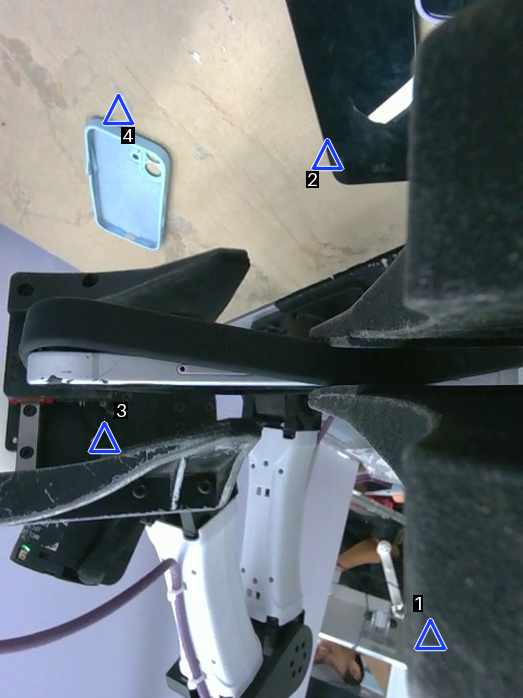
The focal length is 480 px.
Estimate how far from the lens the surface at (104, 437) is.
23.0 cm
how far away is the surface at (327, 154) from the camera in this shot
35.1 cm
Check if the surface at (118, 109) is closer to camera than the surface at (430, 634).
no
